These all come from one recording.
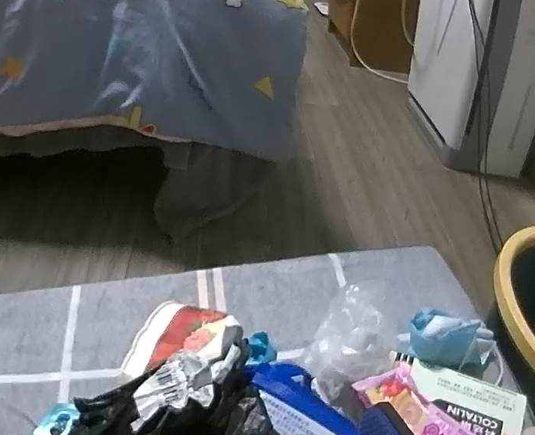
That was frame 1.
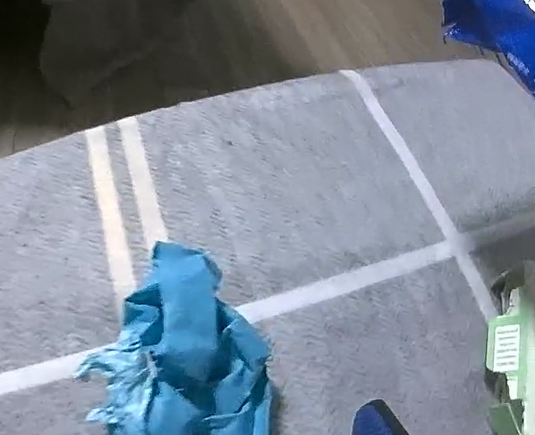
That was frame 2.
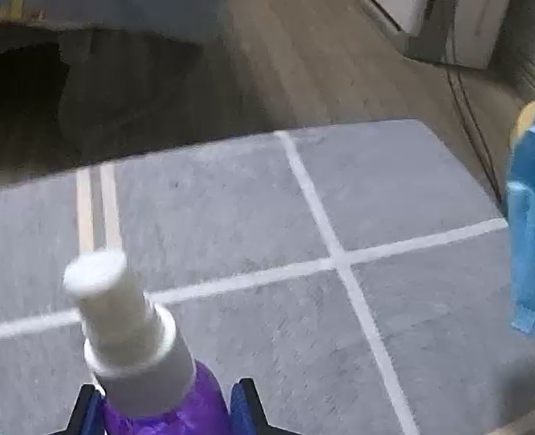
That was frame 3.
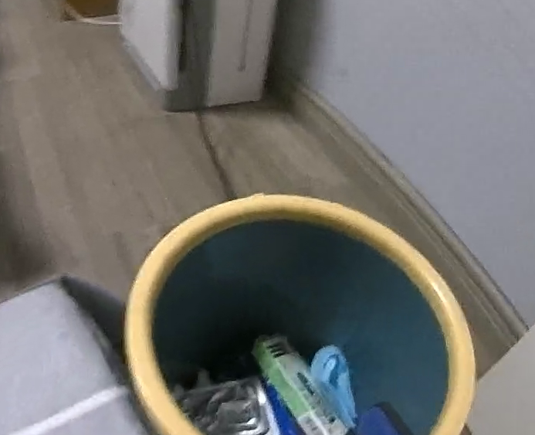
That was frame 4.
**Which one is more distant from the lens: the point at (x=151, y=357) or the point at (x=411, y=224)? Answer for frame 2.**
The point at (x=411, y=224).

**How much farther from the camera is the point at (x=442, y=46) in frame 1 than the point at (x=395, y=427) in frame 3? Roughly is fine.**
91 cm.

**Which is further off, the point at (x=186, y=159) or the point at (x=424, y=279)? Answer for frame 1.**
The point at (x=186, y=159).

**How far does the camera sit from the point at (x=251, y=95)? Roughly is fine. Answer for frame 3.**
Around 77 cm.

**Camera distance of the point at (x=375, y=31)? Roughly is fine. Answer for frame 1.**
Around 154 cm.

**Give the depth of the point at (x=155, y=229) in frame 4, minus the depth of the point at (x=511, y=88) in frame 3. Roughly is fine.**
-25 cm.

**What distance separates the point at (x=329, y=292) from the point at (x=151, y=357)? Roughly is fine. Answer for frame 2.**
Around 8 cm.

